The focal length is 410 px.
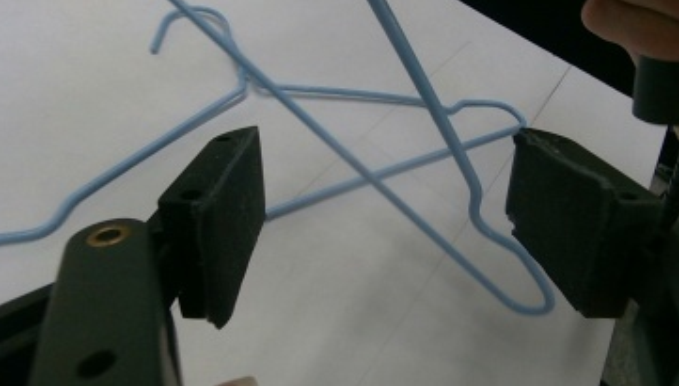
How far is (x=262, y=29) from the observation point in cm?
33.5

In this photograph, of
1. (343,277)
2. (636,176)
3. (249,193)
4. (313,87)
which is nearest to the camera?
(249,193)

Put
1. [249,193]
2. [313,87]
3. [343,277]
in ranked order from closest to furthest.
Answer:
[249,193]
[343,277]
[313,87]

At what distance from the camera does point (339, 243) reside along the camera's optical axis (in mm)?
238

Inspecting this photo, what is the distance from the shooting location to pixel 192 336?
0.641 ft

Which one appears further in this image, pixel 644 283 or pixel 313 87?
pixel 313 87

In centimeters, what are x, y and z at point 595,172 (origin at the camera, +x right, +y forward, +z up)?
(5.4, 8.3, 0.4)

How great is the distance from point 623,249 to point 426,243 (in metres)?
0.173

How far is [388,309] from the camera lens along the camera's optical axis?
0.725 feet

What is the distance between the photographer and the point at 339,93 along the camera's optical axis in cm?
30.7

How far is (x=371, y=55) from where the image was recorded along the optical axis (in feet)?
1.130

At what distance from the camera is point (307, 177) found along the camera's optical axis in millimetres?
260

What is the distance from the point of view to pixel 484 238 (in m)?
0.260

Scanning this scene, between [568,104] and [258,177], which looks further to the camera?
[568,104]

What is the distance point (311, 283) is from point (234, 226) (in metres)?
0.138

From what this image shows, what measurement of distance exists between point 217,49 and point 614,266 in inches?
11.78

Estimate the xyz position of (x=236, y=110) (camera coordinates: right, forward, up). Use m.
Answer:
(-0.069, 0.280, 0.056)

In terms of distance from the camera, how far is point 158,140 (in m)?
0.252

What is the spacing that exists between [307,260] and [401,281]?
0.055 m

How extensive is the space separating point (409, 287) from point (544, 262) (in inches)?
5.46

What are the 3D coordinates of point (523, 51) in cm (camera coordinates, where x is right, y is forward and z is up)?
(18.5, 39.8, 14.2)

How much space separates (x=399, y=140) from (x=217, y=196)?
9.01 inches

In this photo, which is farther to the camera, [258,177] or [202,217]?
[258,177]
